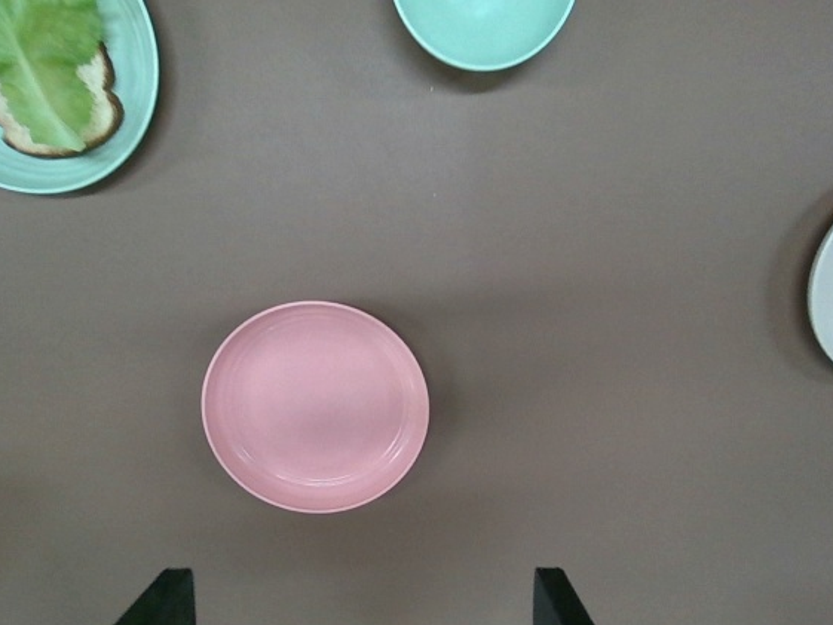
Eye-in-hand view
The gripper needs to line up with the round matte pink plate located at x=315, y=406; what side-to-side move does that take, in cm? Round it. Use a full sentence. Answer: The lateral move that lines the hand up with the round matte pink plate located at x=315, y=406 is 7 centimetres left.
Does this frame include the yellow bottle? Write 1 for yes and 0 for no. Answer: 0
